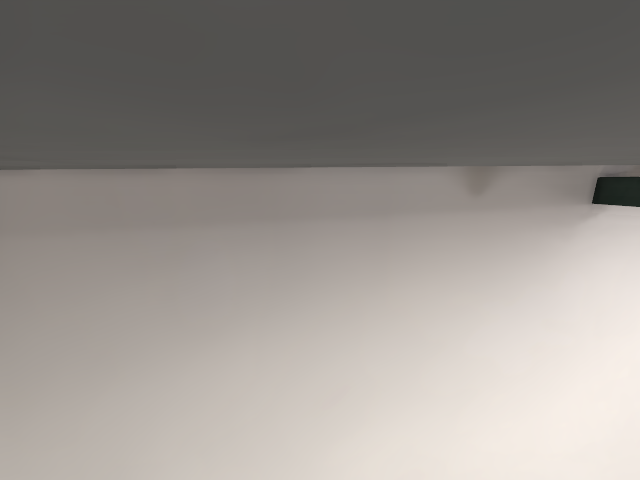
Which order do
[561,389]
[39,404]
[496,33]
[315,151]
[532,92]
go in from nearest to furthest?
[496,33] < [532,92] < [315,151] < [39,404] < [561,389]

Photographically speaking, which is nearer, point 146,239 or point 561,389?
point 146,239

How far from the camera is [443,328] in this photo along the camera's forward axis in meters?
0.543

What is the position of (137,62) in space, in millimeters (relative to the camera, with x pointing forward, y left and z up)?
(42, 30, 29)

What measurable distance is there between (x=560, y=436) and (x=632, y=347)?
0.316m

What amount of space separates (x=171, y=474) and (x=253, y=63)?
2.312 ft

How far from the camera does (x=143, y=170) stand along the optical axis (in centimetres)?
36.4

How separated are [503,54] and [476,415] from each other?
0.826 meters

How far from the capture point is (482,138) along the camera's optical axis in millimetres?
132

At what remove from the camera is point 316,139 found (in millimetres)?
126

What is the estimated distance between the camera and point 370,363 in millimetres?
524

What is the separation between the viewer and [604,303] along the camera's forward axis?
0.632 meters

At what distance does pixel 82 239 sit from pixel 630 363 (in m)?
1.306

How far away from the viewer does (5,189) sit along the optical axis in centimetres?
33.6

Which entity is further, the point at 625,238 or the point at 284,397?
the point at 625,238

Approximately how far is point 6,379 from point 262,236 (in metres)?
0.442

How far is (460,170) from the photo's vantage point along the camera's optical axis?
0.468 m

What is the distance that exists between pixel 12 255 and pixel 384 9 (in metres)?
0.545

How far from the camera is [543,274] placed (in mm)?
568

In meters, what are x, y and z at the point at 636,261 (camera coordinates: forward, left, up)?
(0.622, -0.774, -0.053)

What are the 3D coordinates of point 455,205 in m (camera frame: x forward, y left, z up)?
(0.482, -0.257, 0.065)

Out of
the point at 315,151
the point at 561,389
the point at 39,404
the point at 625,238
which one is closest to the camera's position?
the point at 315,151

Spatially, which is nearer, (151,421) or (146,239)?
(146,239)
